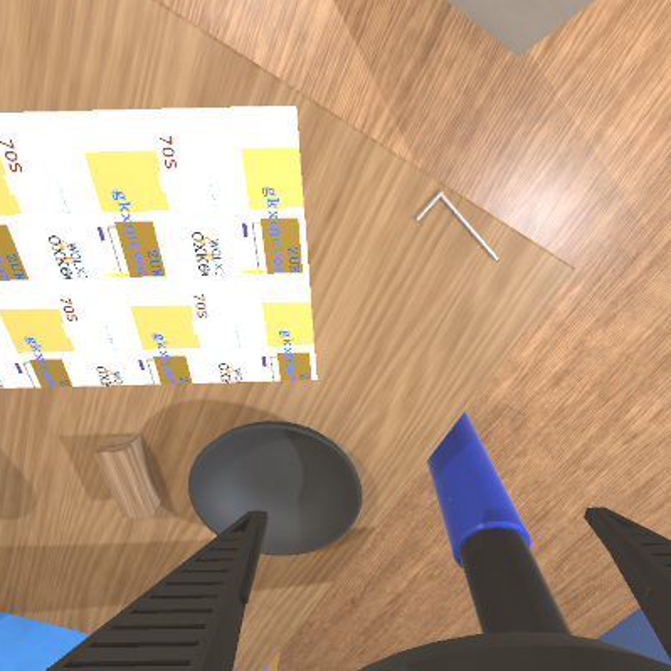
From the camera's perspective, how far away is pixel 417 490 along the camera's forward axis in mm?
1275

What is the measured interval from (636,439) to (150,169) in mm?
1489

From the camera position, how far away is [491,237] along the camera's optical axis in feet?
1.035

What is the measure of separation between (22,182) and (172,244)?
0.109 m

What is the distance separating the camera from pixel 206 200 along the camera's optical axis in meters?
0.315

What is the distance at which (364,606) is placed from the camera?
1.498 metres

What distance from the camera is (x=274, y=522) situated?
1.322 feet

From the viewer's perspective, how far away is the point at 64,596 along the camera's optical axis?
48.0 cm

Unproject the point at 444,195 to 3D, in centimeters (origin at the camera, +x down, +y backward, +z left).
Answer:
(-10.0, -30.5, -8.3)

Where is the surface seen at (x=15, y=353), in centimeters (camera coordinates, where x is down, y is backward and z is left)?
(2.2, -36.4, 28.4)

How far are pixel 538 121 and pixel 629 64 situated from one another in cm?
19.6

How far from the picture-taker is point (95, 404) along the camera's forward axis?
379 mm

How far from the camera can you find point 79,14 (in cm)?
28.3
